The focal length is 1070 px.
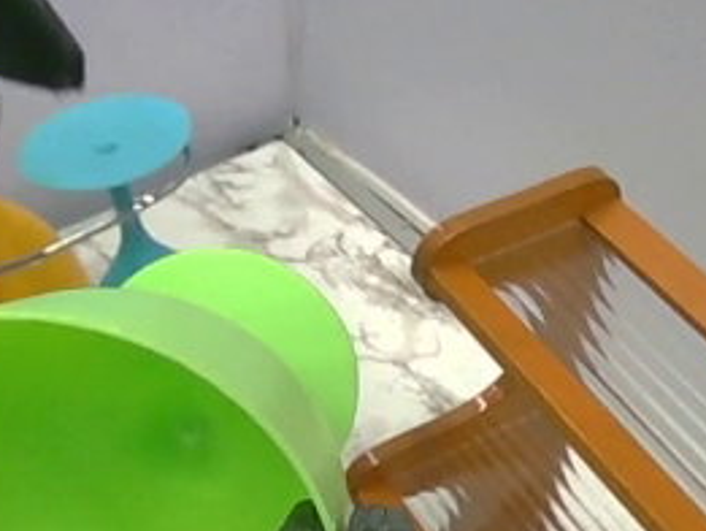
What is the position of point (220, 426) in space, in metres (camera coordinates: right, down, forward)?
(-0.022, 0.027, 0.178)

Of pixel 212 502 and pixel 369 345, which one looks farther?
pixel 369 345

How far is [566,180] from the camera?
48.9cm

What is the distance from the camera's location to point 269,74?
1059 millimetres

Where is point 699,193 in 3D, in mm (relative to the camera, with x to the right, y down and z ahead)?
(216, -44, 665)

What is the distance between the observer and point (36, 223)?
567 mm

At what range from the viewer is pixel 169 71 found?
99.2 cm

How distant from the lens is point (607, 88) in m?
0.703

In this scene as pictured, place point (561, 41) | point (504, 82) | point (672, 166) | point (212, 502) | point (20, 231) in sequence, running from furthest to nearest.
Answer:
point (504, 82) > point (561, 41) > point (672, 166) > point (20, 231) > point (212, 502)

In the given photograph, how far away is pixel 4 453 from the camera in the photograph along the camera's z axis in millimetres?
169

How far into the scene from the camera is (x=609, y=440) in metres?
0.398

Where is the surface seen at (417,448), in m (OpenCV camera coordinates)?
(0.034, 0.096, 0.552)

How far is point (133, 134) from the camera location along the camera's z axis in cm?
47.3

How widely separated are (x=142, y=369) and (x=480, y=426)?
0.416m

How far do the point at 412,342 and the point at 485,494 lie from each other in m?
0.250

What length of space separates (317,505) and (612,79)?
0.613 meters

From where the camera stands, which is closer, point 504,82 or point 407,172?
point 504,82

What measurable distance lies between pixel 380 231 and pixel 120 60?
0.882 ft

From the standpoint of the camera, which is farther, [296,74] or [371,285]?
[296,74]

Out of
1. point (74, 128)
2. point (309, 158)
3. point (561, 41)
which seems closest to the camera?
point (74, 128)

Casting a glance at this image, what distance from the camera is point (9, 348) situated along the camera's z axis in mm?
158

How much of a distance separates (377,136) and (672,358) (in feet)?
1.834

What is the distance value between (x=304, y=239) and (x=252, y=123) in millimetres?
190
